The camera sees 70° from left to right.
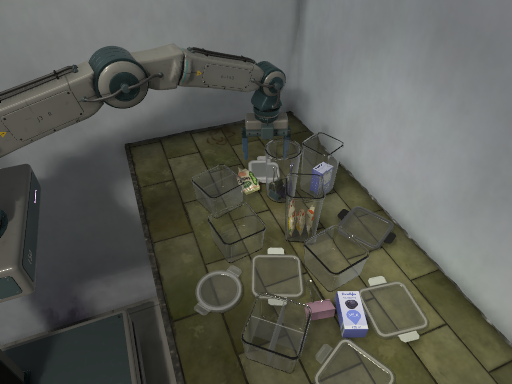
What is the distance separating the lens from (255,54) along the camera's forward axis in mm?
1154

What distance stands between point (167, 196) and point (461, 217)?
2.325ft

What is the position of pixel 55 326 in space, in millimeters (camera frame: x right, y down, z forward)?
(-884, 593, 1601)

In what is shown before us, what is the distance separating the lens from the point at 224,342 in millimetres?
689

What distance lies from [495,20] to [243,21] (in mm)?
693

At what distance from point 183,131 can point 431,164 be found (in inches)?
30.88

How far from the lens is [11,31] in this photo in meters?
0.882

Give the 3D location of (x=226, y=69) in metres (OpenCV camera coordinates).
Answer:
(-0.064, -0.265, 0.786)

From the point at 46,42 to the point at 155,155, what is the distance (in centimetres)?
40.5

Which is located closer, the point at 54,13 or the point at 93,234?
the point at 54,13

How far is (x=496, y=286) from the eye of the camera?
68.9 cm

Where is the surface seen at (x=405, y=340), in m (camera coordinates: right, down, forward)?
(0.280, 0.279, 0.681)

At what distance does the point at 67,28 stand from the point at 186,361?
2.772ft

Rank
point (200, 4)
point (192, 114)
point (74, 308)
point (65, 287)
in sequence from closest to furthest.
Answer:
point (200, 4)
point (192, 114)
point (65, 287)
point (74, 308)

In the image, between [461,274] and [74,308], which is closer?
[461,274]

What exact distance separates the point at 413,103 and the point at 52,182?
42.42 inches

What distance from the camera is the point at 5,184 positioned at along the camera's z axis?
33.27 inches

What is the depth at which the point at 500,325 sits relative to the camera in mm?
703

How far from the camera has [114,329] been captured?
133.9 centimetres

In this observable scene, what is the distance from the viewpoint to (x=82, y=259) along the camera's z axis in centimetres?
141.8

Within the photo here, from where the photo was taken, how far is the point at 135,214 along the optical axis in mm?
1376

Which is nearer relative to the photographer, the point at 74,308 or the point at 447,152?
the point at 447,152

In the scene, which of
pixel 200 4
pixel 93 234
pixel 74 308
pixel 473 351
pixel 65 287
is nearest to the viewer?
pixel 473 351
